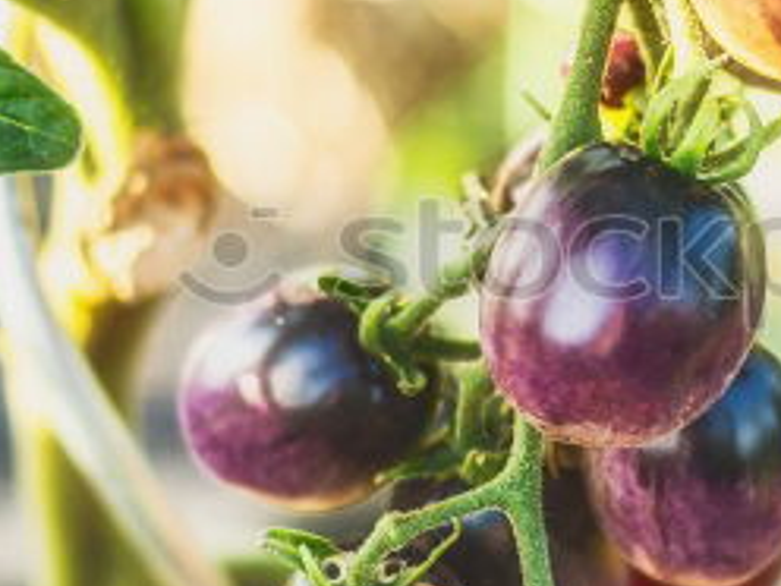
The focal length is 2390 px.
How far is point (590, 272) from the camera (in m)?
0.246
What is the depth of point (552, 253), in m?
0.249
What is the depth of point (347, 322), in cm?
29.8
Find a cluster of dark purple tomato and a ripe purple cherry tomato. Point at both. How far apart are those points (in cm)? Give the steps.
Cluster of dark purple tomato: pixel (621, 521), depth: about 28.1 cm
Ripe purple cherry tomato: pixel (618, 297), depth: about 24.4 cm
Gap in the image plane: about 2.7 cm
Depth gap = 28.1 - 24.4 = 3.7 cm
Total distance = sqrt(gap in the image plane^2 + depth gap^2) = sqrt(2.7^2 + 3.7^2) = 4.6 cm
